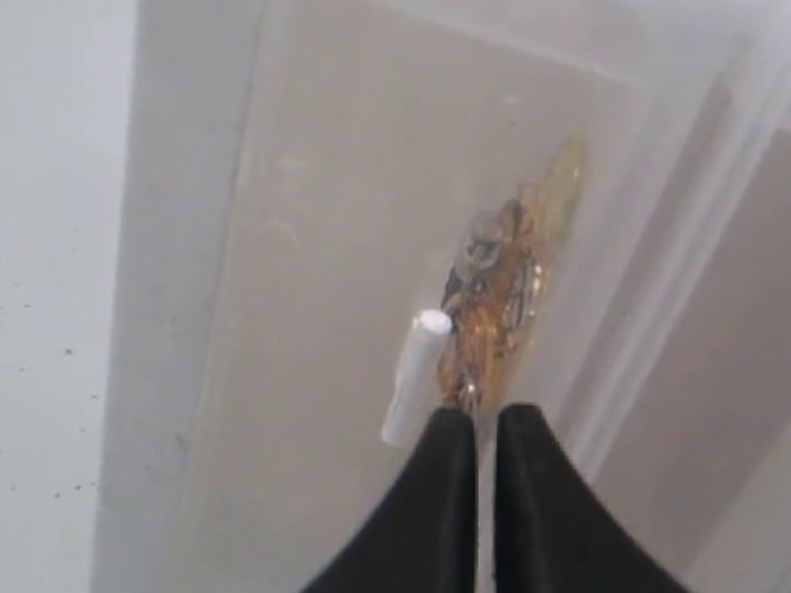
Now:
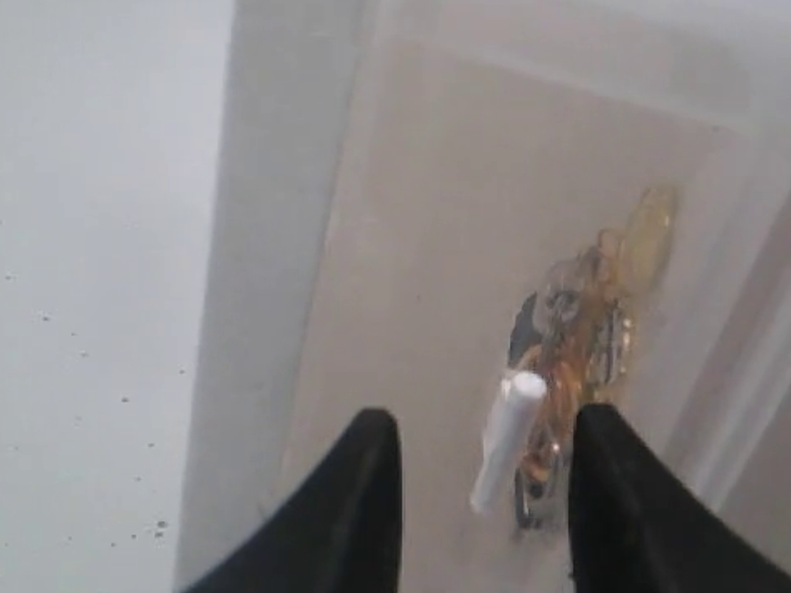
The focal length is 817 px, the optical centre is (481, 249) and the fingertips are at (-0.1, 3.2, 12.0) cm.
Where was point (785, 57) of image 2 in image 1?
[677, 16]
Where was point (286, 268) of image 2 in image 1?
[199, 204]
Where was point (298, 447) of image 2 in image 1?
[217, 380]
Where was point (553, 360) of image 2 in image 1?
[471, 306]
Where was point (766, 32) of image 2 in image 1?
out of view
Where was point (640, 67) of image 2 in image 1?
[549, 23]
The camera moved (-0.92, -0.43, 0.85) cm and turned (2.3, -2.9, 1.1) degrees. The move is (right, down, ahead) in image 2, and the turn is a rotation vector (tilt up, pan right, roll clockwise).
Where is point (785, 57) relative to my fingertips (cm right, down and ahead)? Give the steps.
Match in image 1: (677, 16)
Lens distortion: small
Without the rotation = (677, 16) rotated by (-2.3, 2.9, -1.1) degrees = (715, 44)
Parallax in x = 715 − 785 = -70 px
Pixels from centre = 715 − 481 = 234 px
Depth = (focal length × move right − pixels from centre × move ahead) ÷ parallax = (817 × (-0.92) − 234 × 0.85) ÷ (-70) = (-751.64 − 198.9) ÷ (-70) = -950.54 ÷ (-70) = 13.6 cm
Right of the camera = (x − centre x) × depth ÷ focal length = (785 − 481) × 13.6 ÷ 817 = 5.1 cm
Down from the camera = (y − centre y) × depth ÷ focal length = (57 − 249) × 13.6 ÷ 817 = -3.2 cm
Offset = (right, down, depth) − fingertips = (5.1, -3.2, 13.6) − (-0.1, 3.2, 12.0) = (5.2, -6.4, 1.6) cm
Between the fingers? no
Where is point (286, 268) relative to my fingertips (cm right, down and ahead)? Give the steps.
Match in image 1: (199, 204)
Lens distortion: small
Without the rotation = (199, 204) rotated by (-2.3, 2.9, -1.1) degrees = (244, 242)
Parallax in x = 244 − 286 = -42 px
Pixels from centre = 244 − 481 = -237 px
Depth = (focal length × move right − pixels from centre × move ahead) ÷ parallax = (817 × (-0.92) − (-237) × 0.85) ÷ (-42) = (-751.64 − (-201.45)) ÷ (-42) = -550.19 ÷ (-42) = 13.1 cm
Right of the camera = (x − centre x) × depth ÷ focal length = (286 − 481) × 13.1 ÷ 817 = -3.1 cm
Down from the camera = (y − centre y) × depth ÷ focal length = (268 − 249) × 13.1 ÷ 817 = 0.3 cm
Offset = (right, down, depth) − fingertips = (-3.1, 0.3, 13.1) − (-0.1, 3.2, 12.0) = (-3.0, -2.9, 1.1) cm
Between the fingers? no
